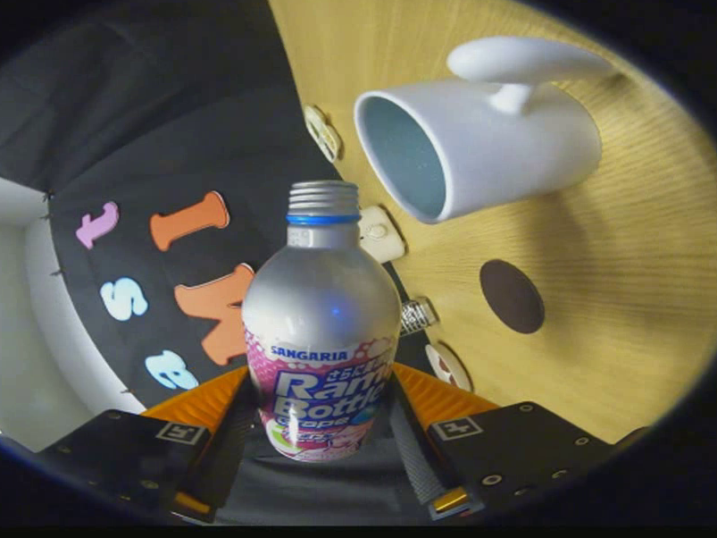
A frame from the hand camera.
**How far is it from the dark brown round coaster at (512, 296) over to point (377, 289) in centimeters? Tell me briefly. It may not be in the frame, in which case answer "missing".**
The straight-line distance between the dark brown round coaster at (512, 296) and point (377, 289) is 21.6 cm.

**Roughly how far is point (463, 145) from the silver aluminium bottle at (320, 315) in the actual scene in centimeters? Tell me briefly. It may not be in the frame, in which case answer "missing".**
The distance separating point (463, 145) and the silver aluminium bottle at (320, 315) is roughly 8.1 cm.

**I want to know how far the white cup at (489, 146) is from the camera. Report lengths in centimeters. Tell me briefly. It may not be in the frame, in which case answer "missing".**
The distance between the lens and the white cup at (489, 146) is 8.8 cm.

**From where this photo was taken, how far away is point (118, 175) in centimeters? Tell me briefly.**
Measured from the camera, point (118, 175) is 72.4 cm away.

